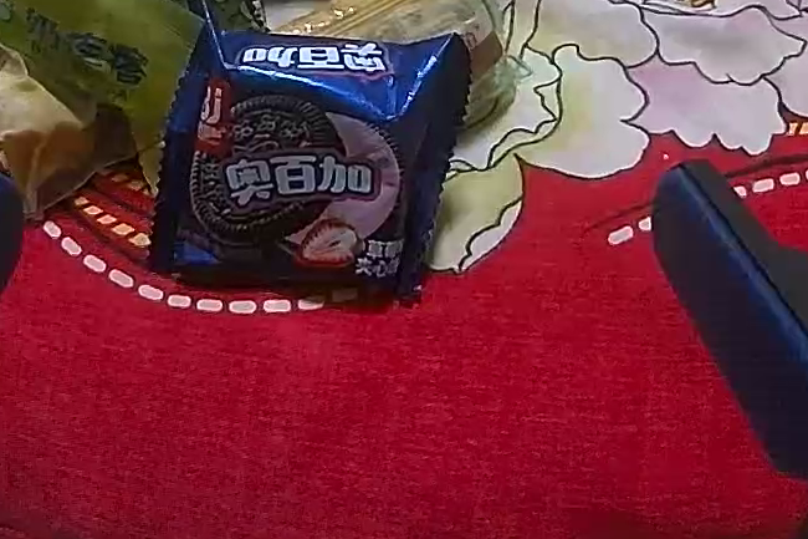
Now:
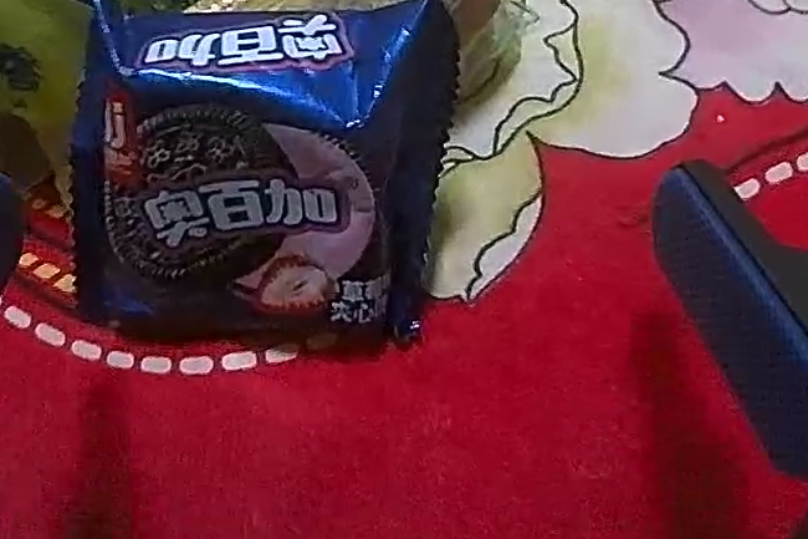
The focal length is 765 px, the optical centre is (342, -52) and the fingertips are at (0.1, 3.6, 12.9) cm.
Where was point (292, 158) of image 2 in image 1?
[344, 140]
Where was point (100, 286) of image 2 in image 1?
[171, 241]
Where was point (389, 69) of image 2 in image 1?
[420, 83]
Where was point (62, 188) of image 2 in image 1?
[148, 163]
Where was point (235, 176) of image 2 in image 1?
[299, 152]
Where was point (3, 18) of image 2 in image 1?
[125, 23]
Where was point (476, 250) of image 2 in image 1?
[468, 236]
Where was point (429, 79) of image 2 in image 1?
[447, 100]
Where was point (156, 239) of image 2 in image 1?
[229, 198]
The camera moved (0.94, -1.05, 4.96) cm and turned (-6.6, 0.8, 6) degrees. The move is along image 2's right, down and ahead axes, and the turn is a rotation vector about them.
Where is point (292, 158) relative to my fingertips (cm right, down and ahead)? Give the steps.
Match in image 1: (344, 140)
Lens distortion: small
Without the rotation = (344, 140) rotated by (6.6, -0.8, -6) degrees = (348, 48)
Parallax in y = 48 - 158 = -110 px
Pixels from centre = 48 - (-52) = 100 px
Depth = (focal length * move down - pixels from centre * move ahead) / parallax = (765 * (-1.05) - 100 * 4.96) / (-110) = (-803.25 - 496) / (-110) = -1299.25 / (-110) = 11.8 cm
Right of the camera = (x - centre x) * depth / focal length = (292 - 342) * 11.8 / 765 = -0.8 cm
Down from the camera = (y - centre y) * depth / focal length = (158 - (-52)) * 11.8 / 765 = 3.2 cm
Offset = (right, down, depth) - fingertips = (-0.8, 3.2, 11.8) - (0.1, 3.6, 12.9) = (-0.9, -0.4, -1.1) cm
Would closing now pinch that exact spot? yes
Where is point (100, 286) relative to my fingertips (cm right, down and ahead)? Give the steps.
Match in image 1: (171, 241)
Lens distortion: too large to triangulate
Estimated depth ≈ 13.6 cm
Right of the camera ≈ -4.8 cm
Down from the camera ≈ 6.7 cm
Offset = (right, down, depth) - fingertips = (-4.8, 6.7, 13.6) - (0.1, 3.6, 12.9) = (-4.9, 3.1, 0.7) cm
Would closing now pinch that exact spot? no
